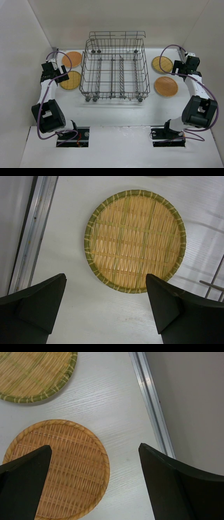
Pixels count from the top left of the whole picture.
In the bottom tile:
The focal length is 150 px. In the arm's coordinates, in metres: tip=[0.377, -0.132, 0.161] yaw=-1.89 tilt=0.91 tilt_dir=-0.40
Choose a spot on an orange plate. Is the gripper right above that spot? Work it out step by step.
Orange plate: at (58, 466)
Where the gripper would land: (90, 441)
Gap right in the picture ≈ -0.055 m
Gap up in the picture ≈ -0.043 m
Picture right, in the arm's axes = (cos(yaw), sin(yaw)) = (cos(-1.89), sin(-1.89)) = (-0.314, -0.949)
Picture up, in the arm's axes = (-sin(yaw), cos(yaw)) = (0.949, -0.314)
Move = gap right × picture right + gap up × picture up = -0.055 × (-0.314, -0.949) + (-0.043) × (0.949, -0.314) = (-0.024, 0.066) m
New position = tip + move = (0.377, -0.132) + (-0.024, 0.066) = (0.353, -0.066) m
Distance to move = √((-0.024)² + 0.066²) = 0.070 m
Lined up (within 0.02 m)? 0.070 ≥ 0.02, so no
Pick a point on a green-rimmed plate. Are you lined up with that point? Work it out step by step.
Green-rimmed plate: at (22, 365)
Where the gripper would land: (90, 441)
Gap right in the picture ≈ -0.114 m
Gap up in the picture ≈ 0.130 m
Picture right, in the arm's axes = (cos(yaw), sin(yaw)) = (cos(-1.89), sin(-1.89)) = (-0.314, -0.949)
Picture up, in the arm's axes = (-sin(yaw), cos(yaw)) = (0.949, -0.314)
Move = gap right × picture right + gap up × picture up = -0.114 × (-0.314, -0.949) + 0.130 × (0.949, -0.314) = (0.159, 0.067) m
New position = tip + move = (0.377, -0.132) + (0.159, 0.067) = (0.536, -0.065) m
Distance to move = √(0.159² + 0.067²) = 0.173 m
Lined up (within 0.02 m)? 0.173 ≥ 0.02, so no
